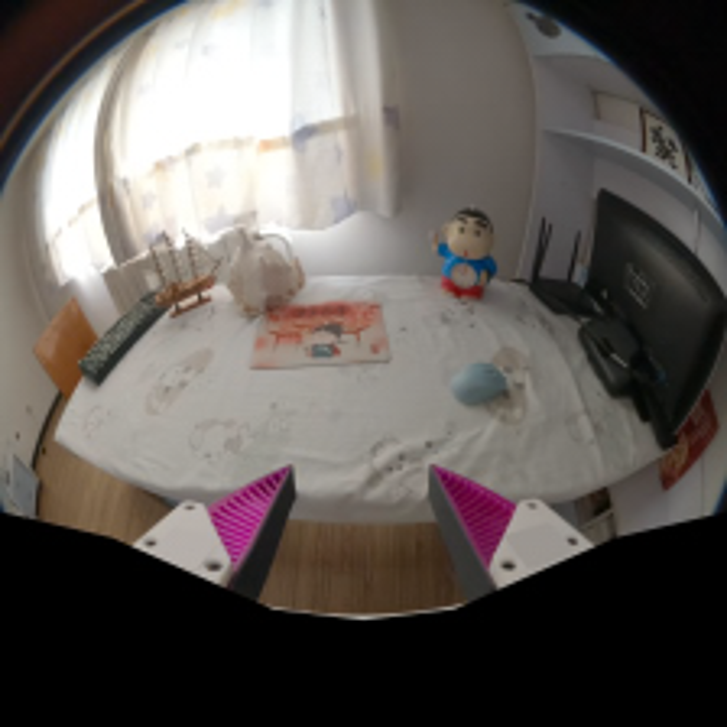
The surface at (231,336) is zero centimetres above the tabletop.
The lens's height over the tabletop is thirty-six centimetres.
